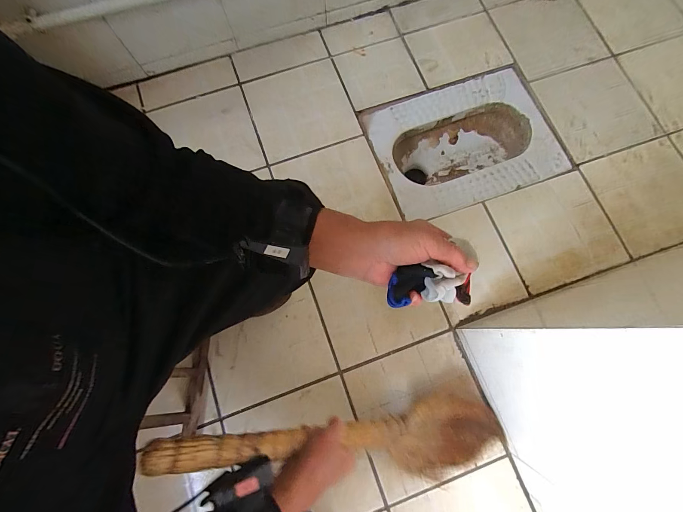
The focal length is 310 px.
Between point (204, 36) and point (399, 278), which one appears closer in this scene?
point (399, 278)

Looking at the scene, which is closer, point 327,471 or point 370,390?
point 327,471

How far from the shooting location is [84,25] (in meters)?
0.80

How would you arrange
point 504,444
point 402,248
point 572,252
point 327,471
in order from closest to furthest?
1. point 402,248
2. point 327,471
3. point 504,444
4. point 572,252

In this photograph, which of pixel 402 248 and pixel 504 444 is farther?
pixel 504 444

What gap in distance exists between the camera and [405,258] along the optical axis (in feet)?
1.09

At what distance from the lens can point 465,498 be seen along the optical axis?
28.40 inches

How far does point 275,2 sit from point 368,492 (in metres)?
1.32

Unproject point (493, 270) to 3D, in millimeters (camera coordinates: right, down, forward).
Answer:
(411, 39, 831)

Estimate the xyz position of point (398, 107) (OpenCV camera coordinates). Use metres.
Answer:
(0.182, -0.473, 0.977)

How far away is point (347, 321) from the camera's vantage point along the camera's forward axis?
80.8cm

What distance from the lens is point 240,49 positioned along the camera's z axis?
3.294 feet

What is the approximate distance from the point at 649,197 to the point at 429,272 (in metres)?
0.99

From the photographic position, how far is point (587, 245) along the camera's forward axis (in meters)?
0.85

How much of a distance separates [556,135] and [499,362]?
727 millimetres

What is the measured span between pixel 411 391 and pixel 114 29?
1.22 metres

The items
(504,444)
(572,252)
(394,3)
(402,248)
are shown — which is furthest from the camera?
(394,3)

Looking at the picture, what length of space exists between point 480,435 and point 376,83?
1.01 meters

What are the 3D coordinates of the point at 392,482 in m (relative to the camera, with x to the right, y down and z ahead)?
(0.117, 0.521, 0.708)

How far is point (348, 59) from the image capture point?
1016 millimetres

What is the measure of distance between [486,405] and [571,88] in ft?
3.29

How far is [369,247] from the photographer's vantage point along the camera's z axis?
324 mm

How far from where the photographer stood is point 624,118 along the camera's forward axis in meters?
0.95
